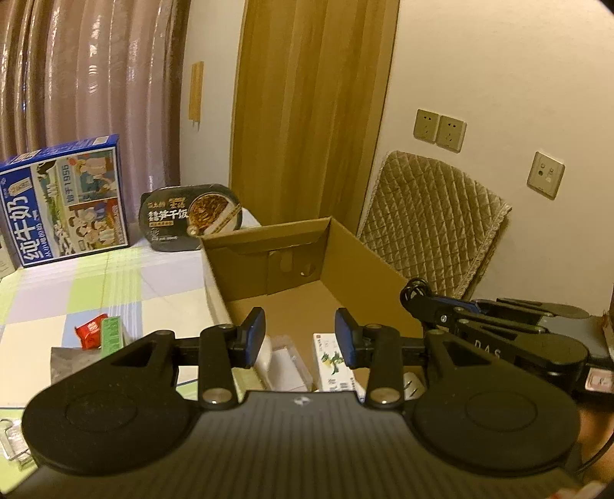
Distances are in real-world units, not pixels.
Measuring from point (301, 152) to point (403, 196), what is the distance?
31.8 centimetres

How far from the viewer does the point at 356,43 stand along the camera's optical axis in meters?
0.672

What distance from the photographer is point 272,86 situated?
0.629 meters

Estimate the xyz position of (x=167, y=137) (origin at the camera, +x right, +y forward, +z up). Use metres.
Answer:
(-0.670, 1.242, 0.534)

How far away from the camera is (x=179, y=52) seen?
3.439 ft

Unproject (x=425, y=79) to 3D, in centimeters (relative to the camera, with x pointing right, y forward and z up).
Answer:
(36.6, 69.1, 49.0)

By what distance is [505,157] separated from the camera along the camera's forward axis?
0.559 metres

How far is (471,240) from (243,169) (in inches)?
23.74

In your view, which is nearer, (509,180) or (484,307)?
(484,307)

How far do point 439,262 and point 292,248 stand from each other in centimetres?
46.5

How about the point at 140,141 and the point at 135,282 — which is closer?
the point at 135,282

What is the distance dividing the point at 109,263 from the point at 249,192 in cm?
40.7

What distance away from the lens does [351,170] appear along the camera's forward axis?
0.917 m

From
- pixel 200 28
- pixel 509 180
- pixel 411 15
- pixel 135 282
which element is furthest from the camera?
pixel 200 28

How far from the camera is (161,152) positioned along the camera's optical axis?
4.135ft

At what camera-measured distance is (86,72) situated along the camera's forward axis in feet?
2.825

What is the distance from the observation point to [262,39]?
1.802 ft

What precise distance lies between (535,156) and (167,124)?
146.1cm

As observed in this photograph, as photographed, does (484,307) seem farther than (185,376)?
No

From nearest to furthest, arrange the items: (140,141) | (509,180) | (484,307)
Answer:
(484,307) < (509,180) < (140,141)

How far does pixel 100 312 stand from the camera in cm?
37.3

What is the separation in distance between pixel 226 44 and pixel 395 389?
81.1 cm

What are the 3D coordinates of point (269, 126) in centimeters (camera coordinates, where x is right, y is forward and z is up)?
(-8.2, 68.4, 30.0)
